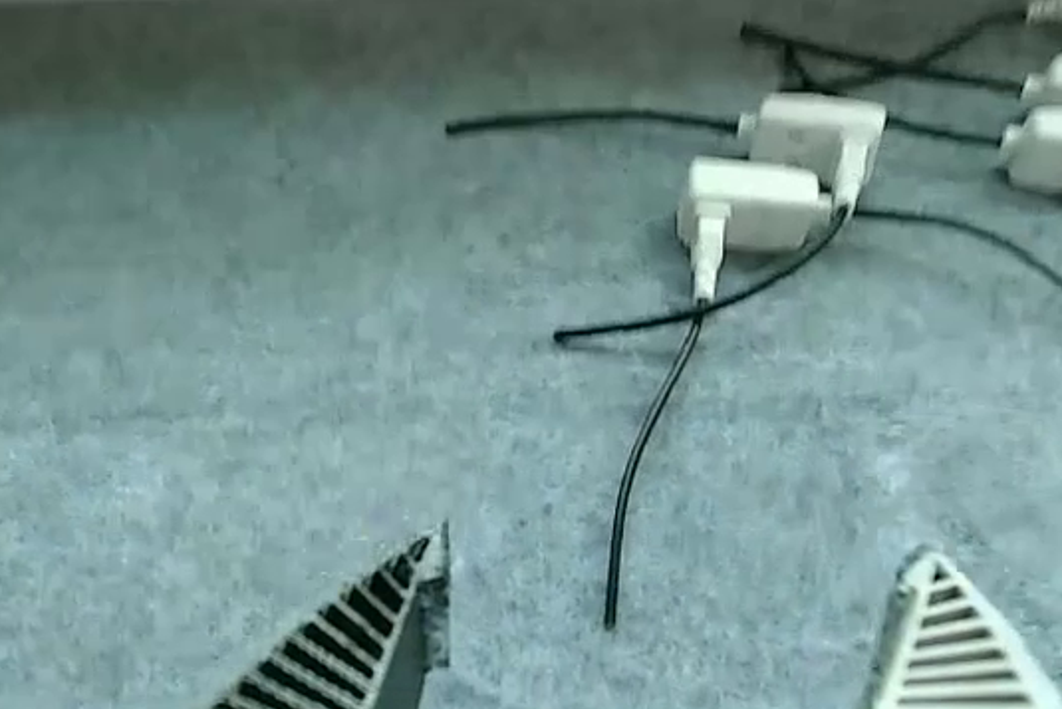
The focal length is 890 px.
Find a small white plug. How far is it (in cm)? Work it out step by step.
Position in the image: (820, 134)
Edge pixels: (741, 123), (873, 159)
Apparent size = √((873 − 741)² + (159 − 123)²) = 137 px
True size ≈ 5.5 cm
Distance from the camera = focal length × true size / apparent size = 890 × 5.5 / 137 = 35.7 cm
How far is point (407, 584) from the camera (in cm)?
12.0
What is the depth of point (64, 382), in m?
0.322
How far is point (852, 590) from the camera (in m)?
0.268
